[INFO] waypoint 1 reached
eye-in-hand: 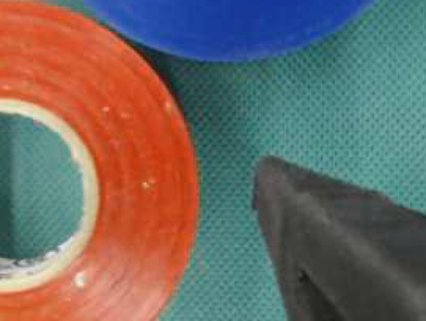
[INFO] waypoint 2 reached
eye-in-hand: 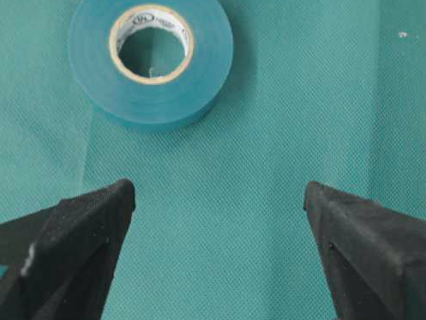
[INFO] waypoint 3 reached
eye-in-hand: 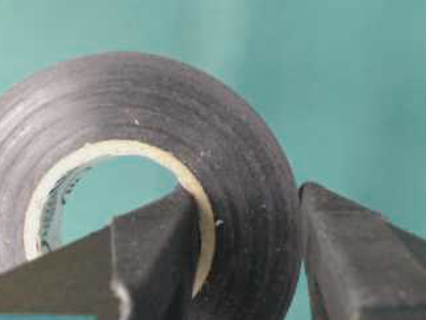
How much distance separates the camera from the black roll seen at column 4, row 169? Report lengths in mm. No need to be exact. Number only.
152
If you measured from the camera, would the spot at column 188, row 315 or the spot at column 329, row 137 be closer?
spot at column 188, row 315
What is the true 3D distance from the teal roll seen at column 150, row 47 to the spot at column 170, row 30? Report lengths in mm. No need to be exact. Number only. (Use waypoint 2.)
13
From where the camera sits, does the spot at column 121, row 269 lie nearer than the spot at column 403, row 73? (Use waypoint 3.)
Yes.
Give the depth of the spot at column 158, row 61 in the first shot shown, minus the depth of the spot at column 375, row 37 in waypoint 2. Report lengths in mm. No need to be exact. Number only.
-67
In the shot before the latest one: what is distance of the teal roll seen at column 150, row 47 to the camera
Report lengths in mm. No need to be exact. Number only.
266
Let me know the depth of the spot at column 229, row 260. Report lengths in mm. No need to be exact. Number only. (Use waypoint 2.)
249
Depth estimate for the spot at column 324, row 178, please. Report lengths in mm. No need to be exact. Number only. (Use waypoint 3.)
246
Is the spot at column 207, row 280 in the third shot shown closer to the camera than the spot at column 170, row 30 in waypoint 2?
Yes.
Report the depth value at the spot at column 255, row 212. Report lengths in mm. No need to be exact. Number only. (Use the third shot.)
150
